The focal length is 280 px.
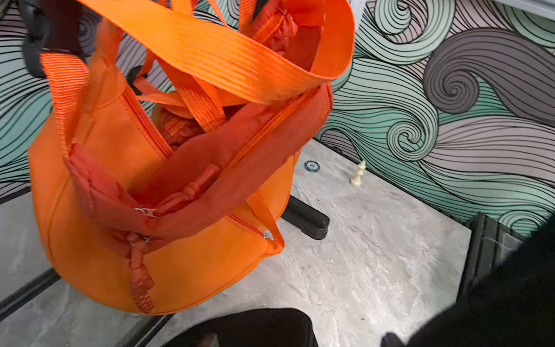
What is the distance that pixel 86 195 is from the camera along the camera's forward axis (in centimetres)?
21.6

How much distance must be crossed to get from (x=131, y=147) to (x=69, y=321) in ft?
0.896

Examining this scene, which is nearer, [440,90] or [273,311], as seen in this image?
[273,311]

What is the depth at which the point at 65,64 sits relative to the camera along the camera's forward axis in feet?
0.640

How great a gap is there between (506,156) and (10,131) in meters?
0.953

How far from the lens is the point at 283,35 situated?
34.8 centimetres

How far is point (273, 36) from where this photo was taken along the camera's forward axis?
354 mm

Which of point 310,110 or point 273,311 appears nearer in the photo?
point 310,110

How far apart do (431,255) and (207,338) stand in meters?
0.578

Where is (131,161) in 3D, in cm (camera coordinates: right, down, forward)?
(-13.7, -1.0, 28.0)

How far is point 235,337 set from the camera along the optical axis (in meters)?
0.388

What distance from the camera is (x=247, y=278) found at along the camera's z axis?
464mm

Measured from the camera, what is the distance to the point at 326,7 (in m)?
0.233

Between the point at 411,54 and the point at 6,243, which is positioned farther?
the point at 411,54

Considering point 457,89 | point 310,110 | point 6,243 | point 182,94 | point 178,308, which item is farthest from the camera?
point 457,89

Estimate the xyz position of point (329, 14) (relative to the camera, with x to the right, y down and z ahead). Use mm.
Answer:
(44, -123, 236)

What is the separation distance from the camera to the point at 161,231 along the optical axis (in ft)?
0.749

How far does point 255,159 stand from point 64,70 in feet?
0.449

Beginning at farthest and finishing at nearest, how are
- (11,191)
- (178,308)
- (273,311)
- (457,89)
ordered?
(457,89), (11,191), (273,311), (178,308)

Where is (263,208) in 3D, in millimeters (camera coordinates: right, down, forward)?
(-17, 45, 380)

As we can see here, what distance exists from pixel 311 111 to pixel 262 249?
23.5cm

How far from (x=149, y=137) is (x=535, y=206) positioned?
0.766 m

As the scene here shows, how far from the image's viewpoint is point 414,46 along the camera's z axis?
0.611m
